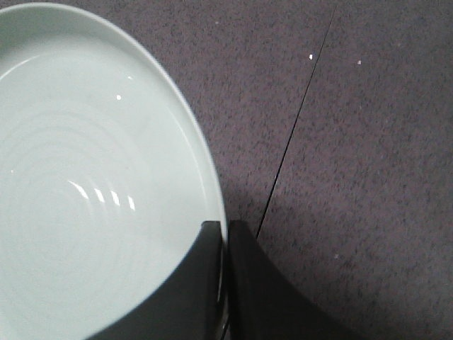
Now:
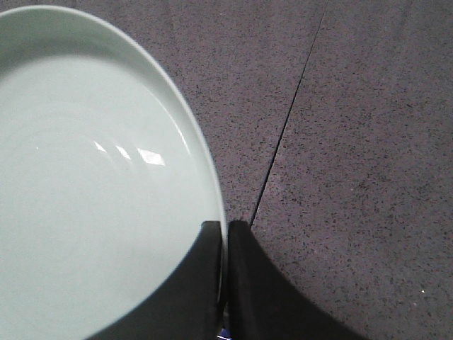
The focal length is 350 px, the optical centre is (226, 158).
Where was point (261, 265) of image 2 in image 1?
on the gripper
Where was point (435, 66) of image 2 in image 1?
[450, 106]
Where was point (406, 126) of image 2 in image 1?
[405, 194]
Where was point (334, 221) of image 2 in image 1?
hidden
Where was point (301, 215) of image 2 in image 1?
hidden
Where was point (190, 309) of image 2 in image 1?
on the gripper
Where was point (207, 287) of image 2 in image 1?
on the gripper
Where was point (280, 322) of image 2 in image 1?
on the gripper
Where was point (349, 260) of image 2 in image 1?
out of view
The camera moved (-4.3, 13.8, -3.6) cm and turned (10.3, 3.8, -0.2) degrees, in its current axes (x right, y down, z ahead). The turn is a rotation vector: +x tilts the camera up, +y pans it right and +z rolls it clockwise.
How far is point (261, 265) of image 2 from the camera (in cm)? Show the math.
In image 1: it moves with the camera, so can't triangulate
Depth by eye ~ 8.7 cm
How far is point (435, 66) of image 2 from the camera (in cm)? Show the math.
In image 1: (450, 106)
Lens distortion: small
With the camera's turn undone = (450, 106) rotated by (-10.3, -3.8, 0.2) degrees = (417, 171)
Shift in y = 171 - 66 = 105 px
Pixels from centre = 171 - 158 = 13 px
Depth = (focal length * move down - pixels from centre * move ahead) / shift = (350 * 13.8 - 13 * (-3.6)) / 105 = (4830 - (-46.8)) / 105 = 4876.8 / 105 = 46.4 cm
